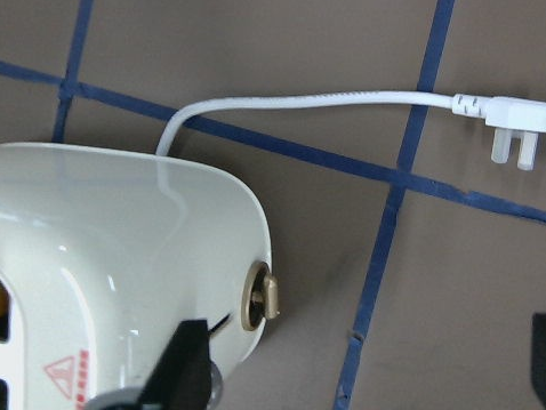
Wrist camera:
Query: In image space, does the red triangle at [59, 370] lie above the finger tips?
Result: No.
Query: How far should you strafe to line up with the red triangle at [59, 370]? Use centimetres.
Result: 11.3 cm to the left.
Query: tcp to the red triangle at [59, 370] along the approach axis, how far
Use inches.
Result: Around 1.4 in forward.
